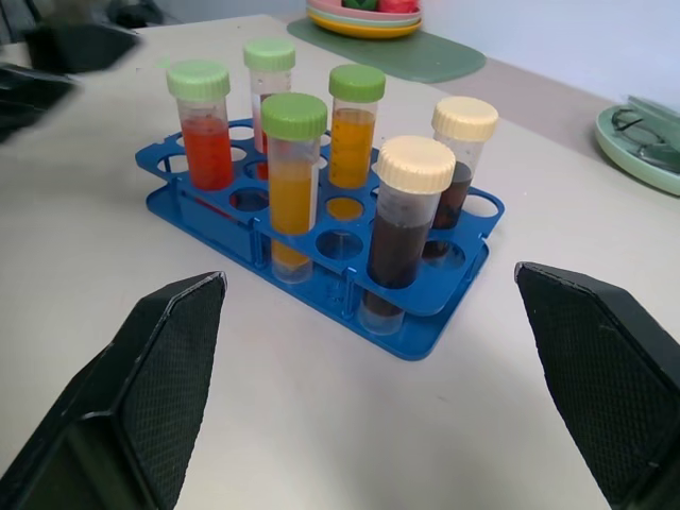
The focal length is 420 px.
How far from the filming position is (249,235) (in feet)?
0.859

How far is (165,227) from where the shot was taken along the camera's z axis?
30.9 cm

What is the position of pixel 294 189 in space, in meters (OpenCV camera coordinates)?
(-0.021, -0.036, 0.228)

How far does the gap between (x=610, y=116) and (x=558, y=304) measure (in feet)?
1.691

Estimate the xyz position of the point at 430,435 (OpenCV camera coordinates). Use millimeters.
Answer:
(48, 90, 207)

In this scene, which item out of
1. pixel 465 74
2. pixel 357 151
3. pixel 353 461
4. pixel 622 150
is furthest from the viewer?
pixel 465 74

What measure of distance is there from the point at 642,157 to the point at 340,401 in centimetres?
40.8

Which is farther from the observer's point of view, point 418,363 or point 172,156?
point 172,156

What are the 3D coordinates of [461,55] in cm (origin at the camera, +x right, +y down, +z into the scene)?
(20.2, -31.6, 65.6)

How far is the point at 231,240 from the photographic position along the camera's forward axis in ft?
0.921

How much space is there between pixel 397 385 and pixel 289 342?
0.216 ft

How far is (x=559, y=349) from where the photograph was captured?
8.2 cm

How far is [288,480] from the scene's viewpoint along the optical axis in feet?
0.614

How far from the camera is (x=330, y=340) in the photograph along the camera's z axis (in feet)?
0.810

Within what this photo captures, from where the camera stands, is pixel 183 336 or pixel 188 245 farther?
pixel 188 245

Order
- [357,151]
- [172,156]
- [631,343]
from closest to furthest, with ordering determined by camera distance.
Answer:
[631,343] → [357,151] → [172,156]

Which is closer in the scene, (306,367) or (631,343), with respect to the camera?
(631,343)

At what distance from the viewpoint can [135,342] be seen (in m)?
0.066

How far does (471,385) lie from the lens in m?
0.230

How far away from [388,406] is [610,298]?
0.164 metres

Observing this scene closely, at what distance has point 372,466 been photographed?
194 mm

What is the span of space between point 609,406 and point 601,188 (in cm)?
39.8

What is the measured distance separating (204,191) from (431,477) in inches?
8.36
